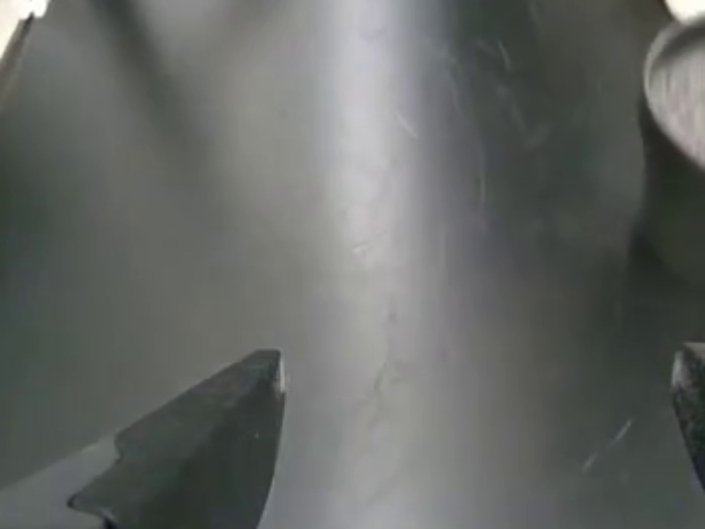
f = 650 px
What is the depth value of pixel (331, 171)?
The image puts pixel (331, 171) at a depth of 39.9 cm.
distance pixel (297, 465) and pixel (619, 235)
From pixel (297, 465) to pixel (619, 235) it is 20.3 cm.
Given 60 cm, is pixel (297, 465) nearer the camera than that?
yes
Tell me which of pixel (553, 523) and pixel (339, 267) is more distant from the lens.
Measured from the camera, the farther of pixel (553, 523) and pixel (339, 267) is pixel (339, 267).
Looking at this photo, what's the depth of pixel (491, 493)?
The distance from the camera to pixel (491, 493) is 27.4 cm.
Along the viewing direction, how far away is pixel (619, 235)?
In camera coordinates, pixel (619, 235) has a depth of 33.9 cm.
Guess how far pixel (515, 315) is from the lens.
Pixel (515, 315) appears at a camera distance of 32.2 cm.
How far are pixel (553, 523) and pixel (491, 493) from each other?
Going straight from pixel (553, 523) to pixel (491, 493) covers 2.8 cm.
